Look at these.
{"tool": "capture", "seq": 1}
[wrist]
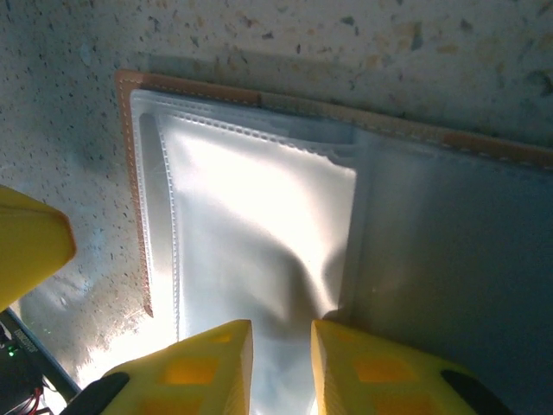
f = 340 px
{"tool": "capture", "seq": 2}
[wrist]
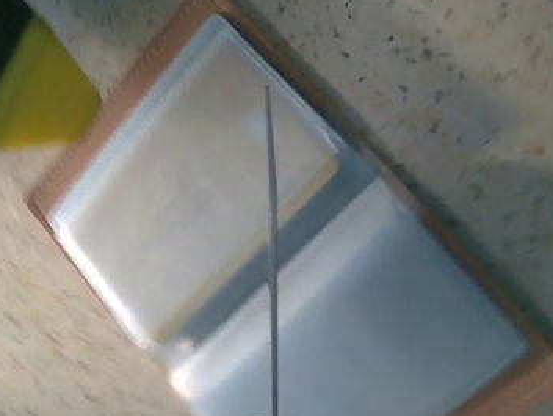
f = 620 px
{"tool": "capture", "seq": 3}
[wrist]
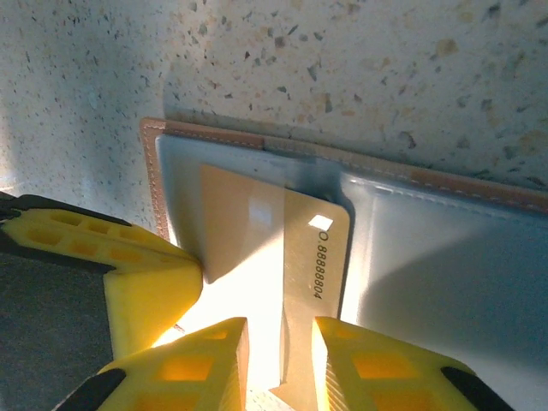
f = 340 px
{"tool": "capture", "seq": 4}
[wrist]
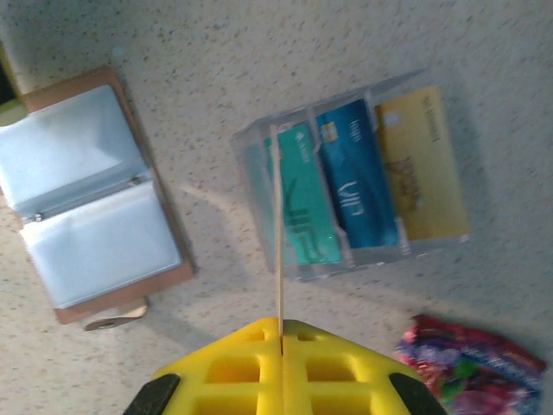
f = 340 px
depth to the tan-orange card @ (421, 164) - 7.6 in.
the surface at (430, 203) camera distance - 7.7 in.
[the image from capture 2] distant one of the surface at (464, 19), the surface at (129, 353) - The surface at (129, 353).
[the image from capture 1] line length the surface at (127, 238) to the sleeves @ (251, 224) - 3.4 in.
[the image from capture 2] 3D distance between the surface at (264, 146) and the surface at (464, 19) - 2.6 in.
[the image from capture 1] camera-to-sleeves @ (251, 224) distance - 3.7 in.
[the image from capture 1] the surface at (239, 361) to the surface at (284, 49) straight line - 2.7 in.
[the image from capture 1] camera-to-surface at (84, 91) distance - 5.4 in.
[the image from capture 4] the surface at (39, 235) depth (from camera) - 9.2 in.
